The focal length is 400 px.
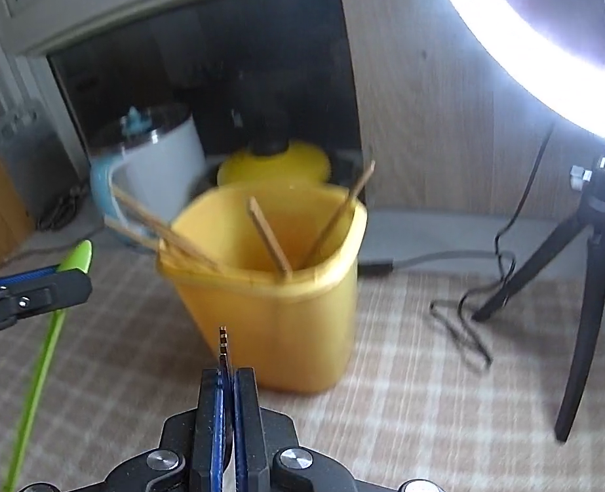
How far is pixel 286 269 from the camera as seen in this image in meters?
0.241

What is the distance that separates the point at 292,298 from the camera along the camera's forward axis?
23.5cm

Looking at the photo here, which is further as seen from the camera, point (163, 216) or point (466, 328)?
point (163, 216)

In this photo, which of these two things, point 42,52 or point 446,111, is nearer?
point 446,111

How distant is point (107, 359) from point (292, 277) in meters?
0.262

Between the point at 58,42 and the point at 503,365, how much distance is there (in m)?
0.808

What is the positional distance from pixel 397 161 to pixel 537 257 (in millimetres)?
255

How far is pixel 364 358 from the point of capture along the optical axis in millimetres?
348

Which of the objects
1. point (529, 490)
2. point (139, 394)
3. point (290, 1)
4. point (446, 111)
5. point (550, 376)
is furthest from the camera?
point (290, 1)

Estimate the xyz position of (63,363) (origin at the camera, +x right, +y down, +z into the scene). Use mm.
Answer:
(-261, 129, 378)

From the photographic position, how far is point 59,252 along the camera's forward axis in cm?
57.3

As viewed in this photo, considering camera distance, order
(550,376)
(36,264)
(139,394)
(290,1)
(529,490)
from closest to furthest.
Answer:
(529,490), (550,376), (139,394), (290,1), (36,264)

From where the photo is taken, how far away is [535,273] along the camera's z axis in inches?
11.37

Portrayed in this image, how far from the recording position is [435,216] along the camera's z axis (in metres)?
0.513

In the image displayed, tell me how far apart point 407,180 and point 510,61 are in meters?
0.294

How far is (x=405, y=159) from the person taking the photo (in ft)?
1.630

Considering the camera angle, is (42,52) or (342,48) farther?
(42,52)

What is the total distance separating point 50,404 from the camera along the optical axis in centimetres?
33.3

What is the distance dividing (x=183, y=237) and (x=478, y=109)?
1.217 feet

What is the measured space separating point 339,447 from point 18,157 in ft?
2.412

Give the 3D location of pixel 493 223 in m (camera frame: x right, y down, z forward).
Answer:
(0.251, -0.032, 0.485)

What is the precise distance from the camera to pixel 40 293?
0.529ft

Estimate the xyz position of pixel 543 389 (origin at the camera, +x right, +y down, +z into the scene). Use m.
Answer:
(0.214, 0.115, 0.289)
